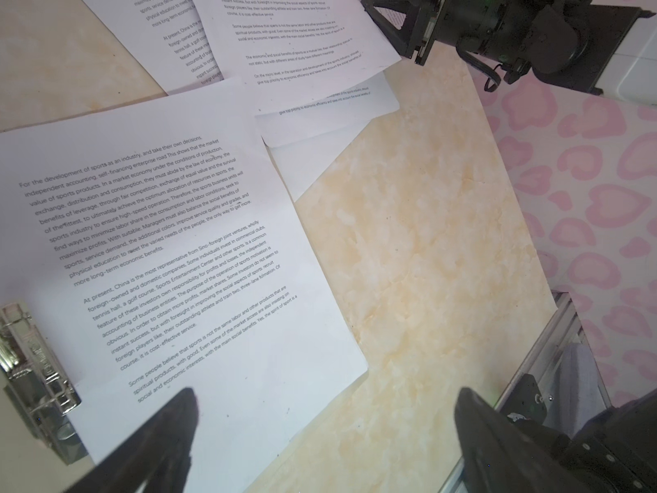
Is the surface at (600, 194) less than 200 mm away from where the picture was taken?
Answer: No
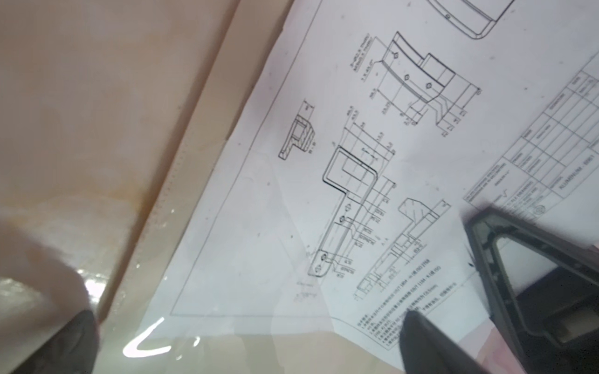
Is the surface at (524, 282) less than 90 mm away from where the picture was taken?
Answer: No
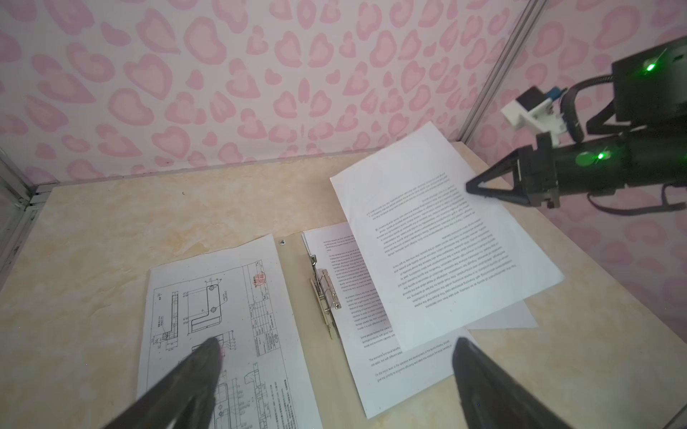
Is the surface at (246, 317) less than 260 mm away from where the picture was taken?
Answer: No
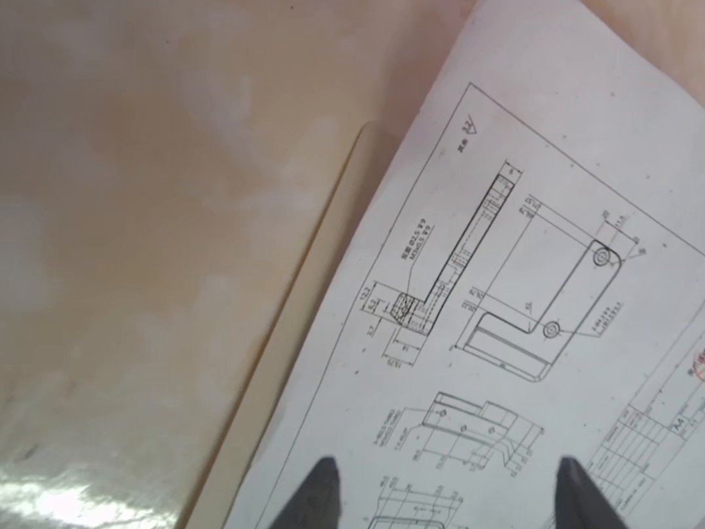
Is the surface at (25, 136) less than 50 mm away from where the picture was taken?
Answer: No
